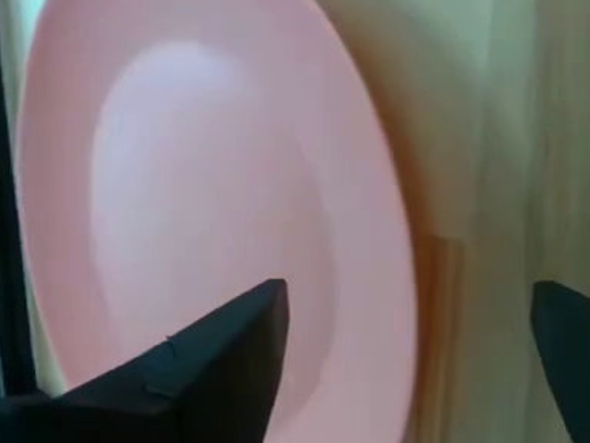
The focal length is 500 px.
Looking at this photo, would you say point 175,347 is nearer to the camera than point 485,167?
Yes.
Looking at this photo, would you say point 0,382 is nearer to the camera than point 563,69?
No.
Looking at this photo, would you say point 480,353 is nearer to the camera than point 575,178?
No.
